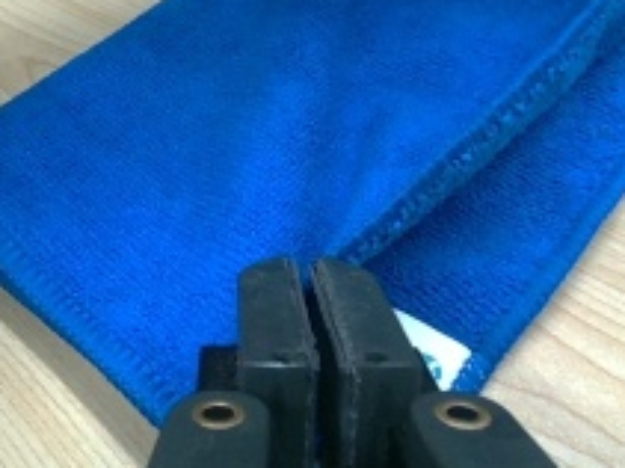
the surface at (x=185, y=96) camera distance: 18.9 cm
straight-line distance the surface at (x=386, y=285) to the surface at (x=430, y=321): 1.4 cm
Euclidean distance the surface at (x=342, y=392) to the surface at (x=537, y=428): 7.5 cm
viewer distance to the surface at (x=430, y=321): 13.7 cm
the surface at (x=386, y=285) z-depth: 14.6 cm
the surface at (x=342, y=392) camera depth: 7.6 cm
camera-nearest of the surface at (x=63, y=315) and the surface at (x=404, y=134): the surface at (x=63, y=315)
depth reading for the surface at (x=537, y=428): 13.4 cm
